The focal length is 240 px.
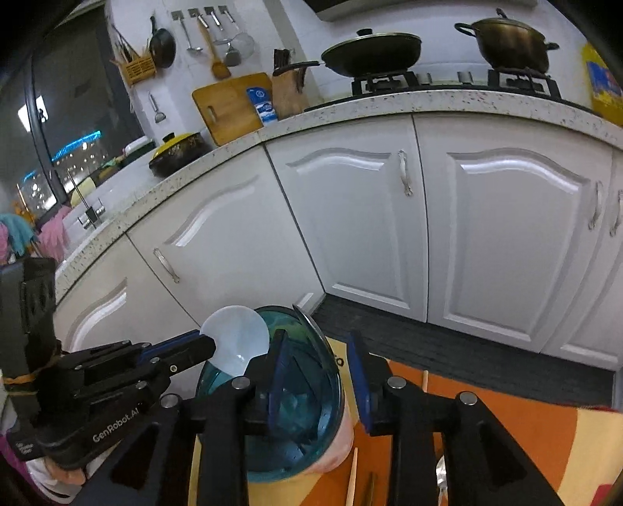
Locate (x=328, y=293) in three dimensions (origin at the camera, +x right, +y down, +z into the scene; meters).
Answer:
(0.063, 0.072, 1.026)

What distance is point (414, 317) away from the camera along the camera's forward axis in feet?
2.560

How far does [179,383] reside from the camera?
1.872 ft

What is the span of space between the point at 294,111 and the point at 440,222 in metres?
0.752

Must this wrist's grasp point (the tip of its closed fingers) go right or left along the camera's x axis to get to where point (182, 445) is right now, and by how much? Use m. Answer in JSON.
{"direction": "left", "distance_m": 0.043}

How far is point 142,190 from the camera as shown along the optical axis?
2.609 feet

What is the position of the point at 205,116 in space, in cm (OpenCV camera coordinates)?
(-41.1, -60.3, 69.3)

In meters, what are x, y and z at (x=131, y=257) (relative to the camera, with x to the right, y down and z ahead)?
(-0.415, -0.043, 0.431)

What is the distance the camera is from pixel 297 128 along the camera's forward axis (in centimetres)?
50.8

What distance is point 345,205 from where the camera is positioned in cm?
63.3

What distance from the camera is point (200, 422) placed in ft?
0.212

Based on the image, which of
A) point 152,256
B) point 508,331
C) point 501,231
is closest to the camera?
point 501,231

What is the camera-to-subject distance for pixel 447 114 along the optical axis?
1.026 feet

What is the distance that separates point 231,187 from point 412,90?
20.21 inches

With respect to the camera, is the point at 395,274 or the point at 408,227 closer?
the point at 408,227

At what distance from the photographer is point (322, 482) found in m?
0.174

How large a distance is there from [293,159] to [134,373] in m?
0.645

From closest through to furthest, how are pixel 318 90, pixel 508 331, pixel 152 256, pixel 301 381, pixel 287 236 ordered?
pixel 301 381, pixel 152 256, pixel 508 331, pixel 287 236, pixel 318 90

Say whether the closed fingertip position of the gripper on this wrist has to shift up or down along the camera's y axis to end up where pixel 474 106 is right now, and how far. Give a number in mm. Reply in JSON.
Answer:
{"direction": "up", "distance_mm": 319}

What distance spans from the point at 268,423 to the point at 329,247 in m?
0.758

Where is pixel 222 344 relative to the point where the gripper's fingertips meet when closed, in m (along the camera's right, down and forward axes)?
(-0.072, 0.016, 0.042)

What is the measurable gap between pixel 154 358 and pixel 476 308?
73.2 centimetres

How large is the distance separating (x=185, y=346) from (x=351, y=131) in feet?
1.697

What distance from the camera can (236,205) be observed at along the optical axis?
2.057 ft

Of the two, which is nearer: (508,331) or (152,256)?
(152,256)

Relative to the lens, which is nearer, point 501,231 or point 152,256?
point 501,231

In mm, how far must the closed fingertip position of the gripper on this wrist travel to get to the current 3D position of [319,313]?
891
